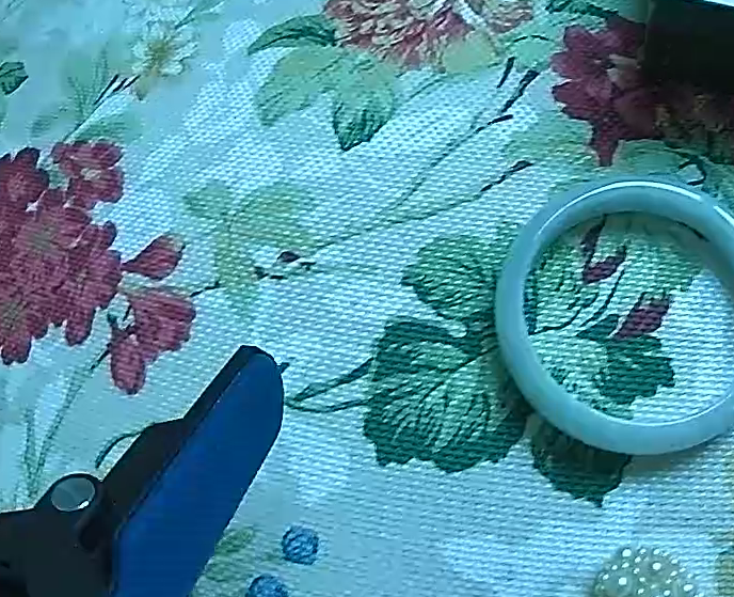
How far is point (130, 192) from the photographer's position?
0.191 metres

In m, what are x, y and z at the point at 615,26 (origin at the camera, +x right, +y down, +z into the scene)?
(0.075, -0.084, 0.180)

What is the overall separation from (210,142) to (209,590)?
0.123 m

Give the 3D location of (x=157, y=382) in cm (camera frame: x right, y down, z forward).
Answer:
(-5.6, 2.4, 16.8)

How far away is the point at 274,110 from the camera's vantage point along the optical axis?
0.626ft

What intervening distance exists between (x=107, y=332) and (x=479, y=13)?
14.8cm

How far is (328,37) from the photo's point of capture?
0.198 meters

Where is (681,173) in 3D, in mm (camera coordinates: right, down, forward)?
(83, -32, 159)

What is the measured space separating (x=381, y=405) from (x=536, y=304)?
45mm

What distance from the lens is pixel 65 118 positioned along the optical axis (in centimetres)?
20.9

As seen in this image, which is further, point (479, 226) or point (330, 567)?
point (479, 226)

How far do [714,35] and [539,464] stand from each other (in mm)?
117

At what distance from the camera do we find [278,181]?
0.596 feet

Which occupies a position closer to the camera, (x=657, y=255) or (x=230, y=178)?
(x=657, y=255)

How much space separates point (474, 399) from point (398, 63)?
10.2 centimetres

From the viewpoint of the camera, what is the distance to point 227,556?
150 millimetres

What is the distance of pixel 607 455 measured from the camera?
140mm

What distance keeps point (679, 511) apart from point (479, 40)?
0.144 m

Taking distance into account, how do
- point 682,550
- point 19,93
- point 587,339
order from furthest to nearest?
point 19,93
point 587,339
point 682,550

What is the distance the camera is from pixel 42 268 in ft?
0.617

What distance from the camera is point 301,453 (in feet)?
0.508

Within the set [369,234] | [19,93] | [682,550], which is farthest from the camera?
[19,93]

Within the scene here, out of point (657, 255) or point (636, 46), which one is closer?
point (657, 255)
